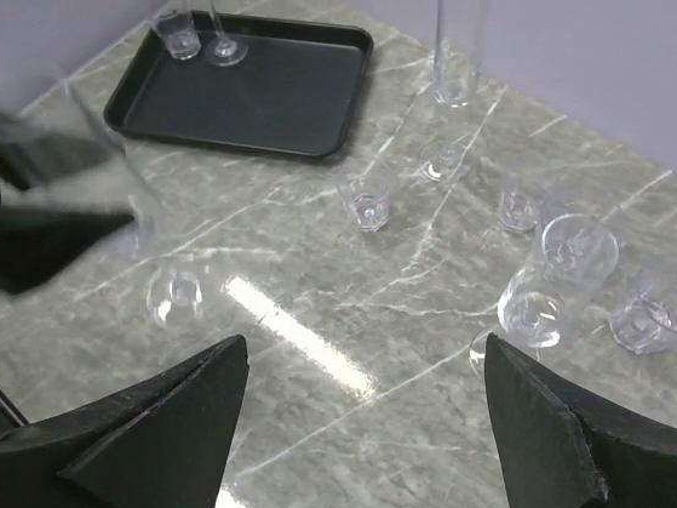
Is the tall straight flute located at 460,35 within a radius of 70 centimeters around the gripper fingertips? Yes.
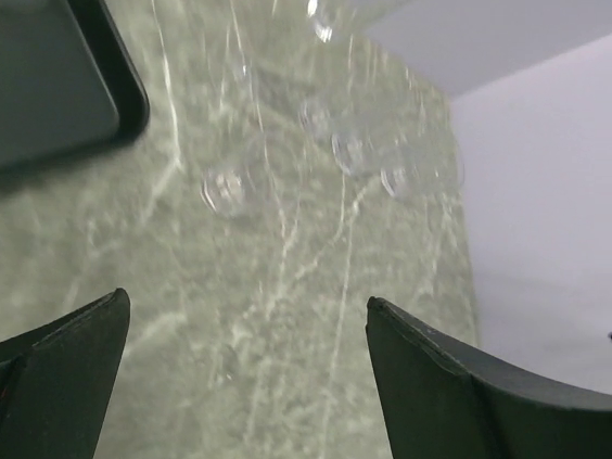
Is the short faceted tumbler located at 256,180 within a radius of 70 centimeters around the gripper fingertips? Yes.
